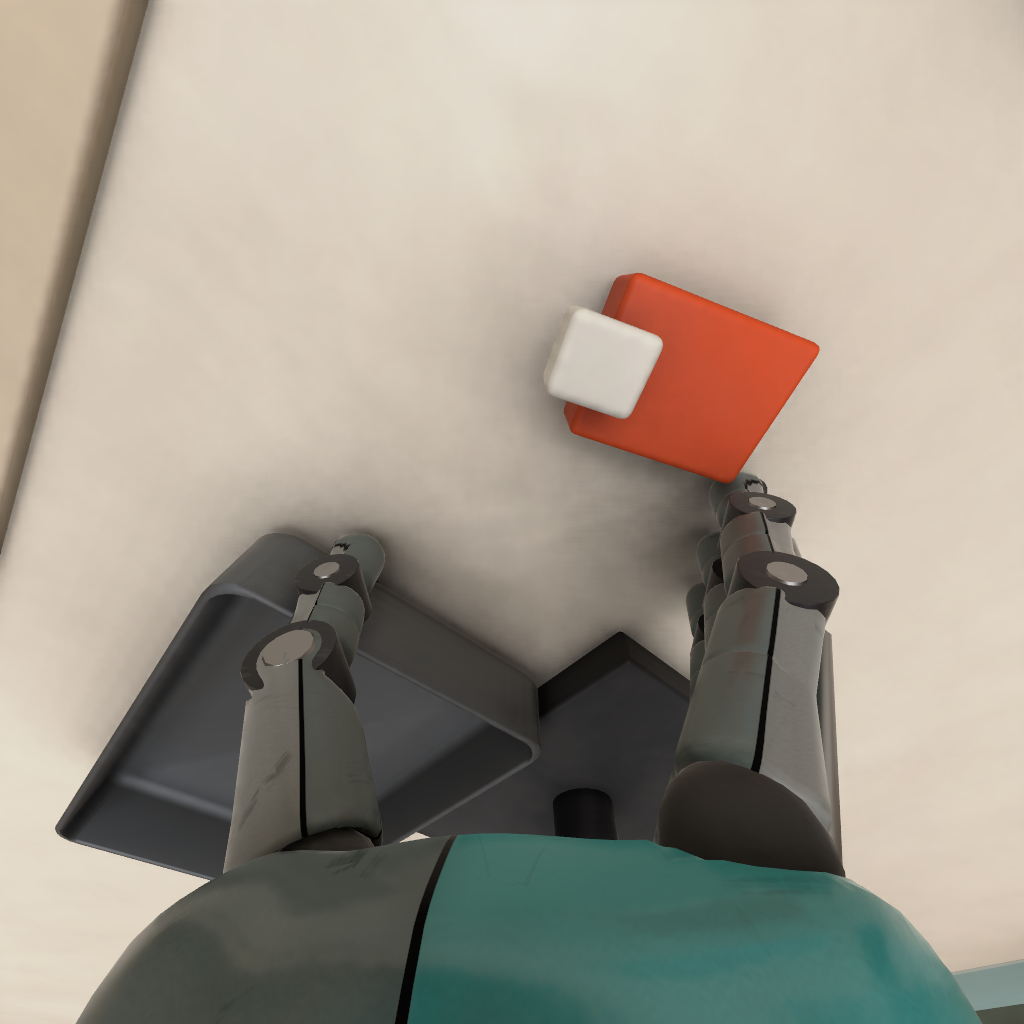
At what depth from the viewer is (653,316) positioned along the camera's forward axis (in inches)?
3.13

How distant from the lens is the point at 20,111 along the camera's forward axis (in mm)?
75

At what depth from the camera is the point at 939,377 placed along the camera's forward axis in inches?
4.01

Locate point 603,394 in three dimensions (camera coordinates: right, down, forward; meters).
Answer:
(0.017, -0.022, 0.074)

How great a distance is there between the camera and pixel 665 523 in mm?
125

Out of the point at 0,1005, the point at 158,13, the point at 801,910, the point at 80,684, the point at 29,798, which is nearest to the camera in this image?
the point at 801,910

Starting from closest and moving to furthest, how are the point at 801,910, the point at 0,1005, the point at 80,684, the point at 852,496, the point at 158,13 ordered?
the point at 801,910
the point at 158,13
the point at 852,496
the point at 80,684
the point at 0,1005

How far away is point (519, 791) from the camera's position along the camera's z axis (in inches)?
7.05

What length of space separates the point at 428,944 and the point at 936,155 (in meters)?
0.149

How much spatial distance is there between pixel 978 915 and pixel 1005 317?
459 mm

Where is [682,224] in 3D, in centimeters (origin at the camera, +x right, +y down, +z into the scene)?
(3.8, -6.4, 8.7)

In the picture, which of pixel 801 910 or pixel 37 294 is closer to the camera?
pixel 801 910

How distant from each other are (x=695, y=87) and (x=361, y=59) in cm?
6.5

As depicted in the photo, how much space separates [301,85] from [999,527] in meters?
0.222

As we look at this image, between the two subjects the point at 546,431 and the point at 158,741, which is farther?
the point at 158,741

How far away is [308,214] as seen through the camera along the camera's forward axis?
86mm

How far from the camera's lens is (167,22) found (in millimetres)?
72

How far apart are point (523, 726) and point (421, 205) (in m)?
0.153

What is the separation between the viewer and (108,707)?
0.176 meters

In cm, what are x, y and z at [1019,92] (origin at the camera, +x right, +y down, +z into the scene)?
(9.9, -8.2, 7.6)

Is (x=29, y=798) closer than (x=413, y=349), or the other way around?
(x=413, y=349)

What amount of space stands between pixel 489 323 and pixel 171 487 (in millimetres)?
110

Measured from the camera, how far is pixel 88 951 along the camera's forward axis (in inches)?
14.09
